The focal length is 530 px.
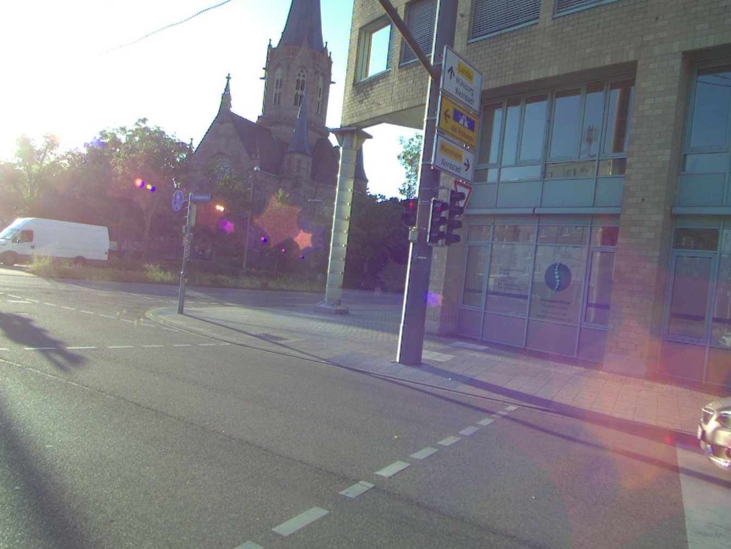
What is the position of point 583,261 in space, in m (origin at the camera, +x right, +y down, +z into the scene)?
(5.44, -0.30, 13.62)

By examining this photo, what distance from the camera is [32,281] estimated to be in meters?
19.5

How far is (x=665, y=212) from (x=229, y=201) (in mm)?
43077

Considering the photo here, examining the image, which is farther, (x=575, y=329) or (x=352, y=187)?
(x=352, y=187)

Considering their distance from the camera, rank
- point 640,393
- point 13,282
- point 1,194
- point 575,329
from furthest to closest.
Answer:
point 1,194 → point 13,282 → point 575,329 → point 640,393

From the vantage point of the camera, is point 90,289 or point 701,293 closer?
point 701,293

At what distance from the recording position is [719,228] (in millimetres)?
11757

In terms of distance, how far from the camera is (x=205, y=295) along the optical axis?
81.5ft

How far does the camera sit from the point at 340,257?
66.2ft

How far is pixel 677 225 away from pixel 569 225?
239 cm

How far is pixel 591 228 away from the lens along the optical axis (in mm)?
13476

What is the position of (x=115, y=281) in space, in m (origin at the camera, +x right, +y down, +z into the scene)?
(-11.64, 0.32, 24.31)

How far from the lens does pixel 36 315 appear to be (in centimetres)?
1128

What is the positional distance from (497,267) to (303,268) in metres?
60.7

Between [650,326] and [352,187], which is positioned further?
[352,187]

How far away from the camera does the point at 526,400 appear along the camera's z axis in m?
8.77

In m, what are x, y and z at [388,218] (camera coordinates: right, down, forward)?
(3.17, -7.45, 73.87)

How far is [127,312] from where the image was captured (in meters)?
14.8

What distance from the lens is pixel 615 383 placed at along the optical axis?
421 inches

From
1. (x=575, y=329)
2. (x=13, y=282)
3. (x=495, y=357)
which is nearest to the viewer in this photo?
(x=495, y=357)

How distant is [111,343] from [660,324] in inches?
446

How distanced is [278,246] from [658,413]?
178 ft

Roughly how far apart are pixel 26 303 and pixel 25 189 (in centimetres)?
7681
